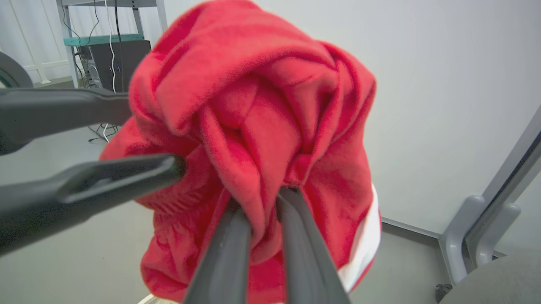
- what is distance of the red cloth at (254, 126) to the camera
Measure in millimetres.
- 77mm
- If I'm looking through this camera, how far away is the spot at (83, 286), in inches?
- 20.3in
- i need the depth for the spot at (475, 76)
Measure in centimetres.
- 40.1cm
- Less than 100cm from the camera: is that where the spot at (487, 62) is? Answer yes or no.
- Yes
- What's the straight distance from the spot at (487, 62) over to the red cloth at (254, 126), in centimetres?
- 56.2cm
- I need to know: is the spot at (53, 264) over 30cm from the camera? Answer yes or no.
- Yes
